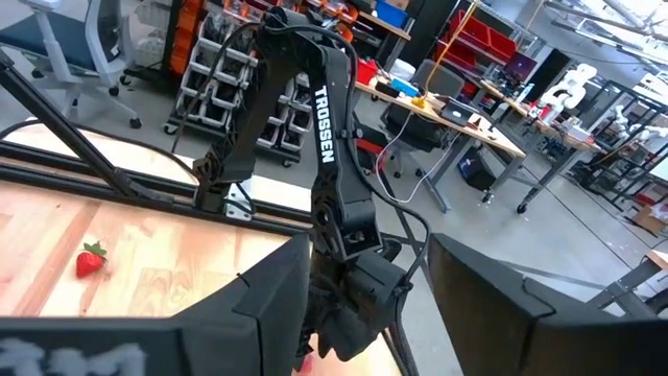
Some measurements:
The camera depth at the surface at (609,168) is 5.25 m.
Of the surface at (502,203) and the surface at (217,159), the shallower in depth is the surface at (217,159).
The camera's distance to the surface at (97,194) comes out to 0.58 m.
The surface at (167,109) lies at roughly 2.36 m from the camera.
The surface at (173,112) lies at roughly 2.25 m from the camera.
